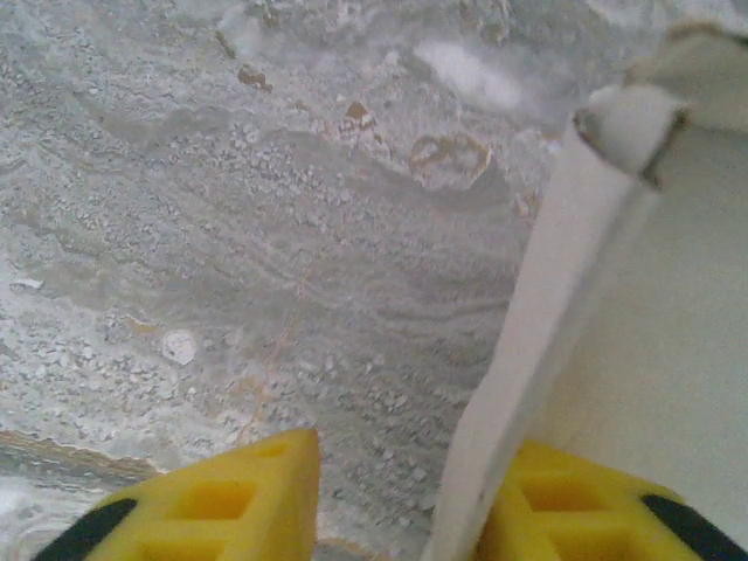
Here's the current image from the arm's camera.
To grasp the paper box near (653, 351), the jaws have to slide right.
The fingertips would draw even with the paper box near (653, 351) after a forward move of 2.4 cm.
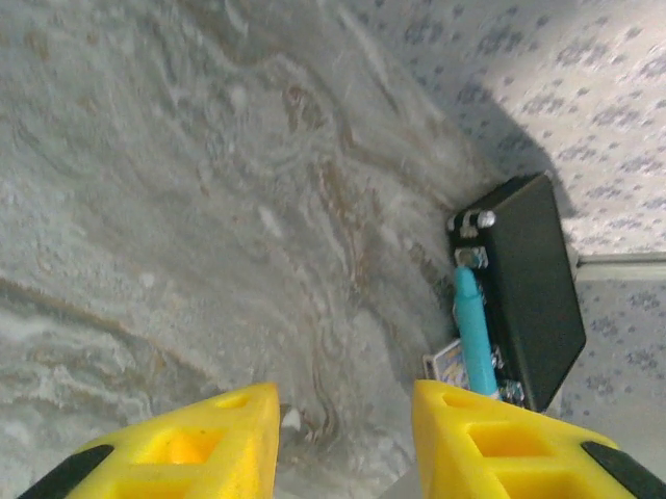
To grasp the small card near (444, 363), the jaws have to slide right.
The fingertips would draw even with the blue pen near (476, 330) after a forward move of 34.0 cm.
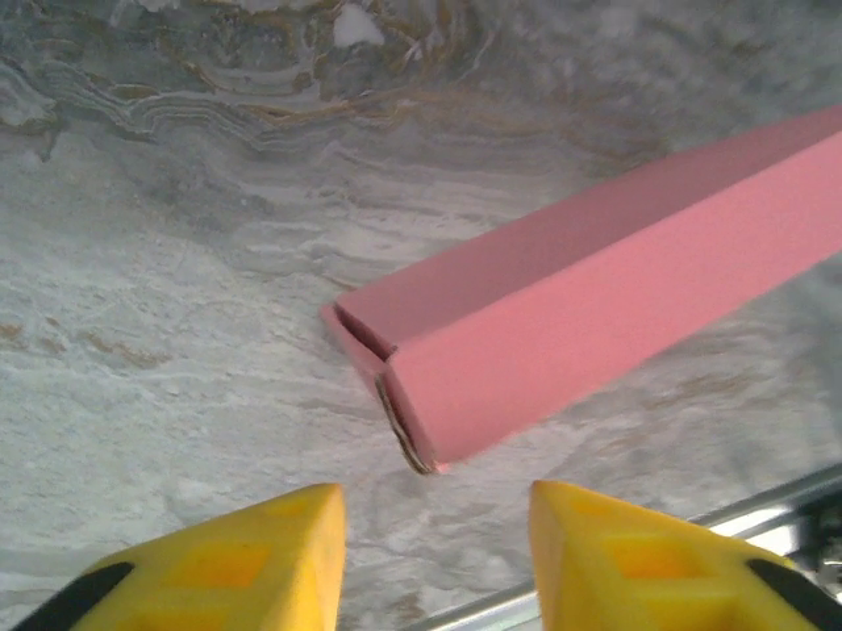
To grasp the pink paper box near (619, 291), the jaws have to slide right.
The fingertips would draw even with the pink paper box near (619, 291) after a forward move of 4.4 cm.
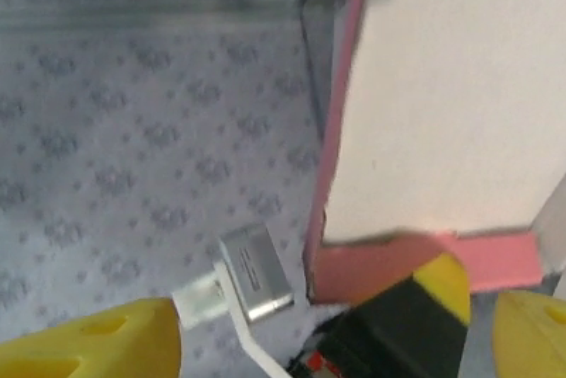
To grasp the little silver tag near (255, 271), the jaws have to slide left.
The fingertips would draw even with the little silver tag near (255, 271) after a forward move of 13.3 cm.
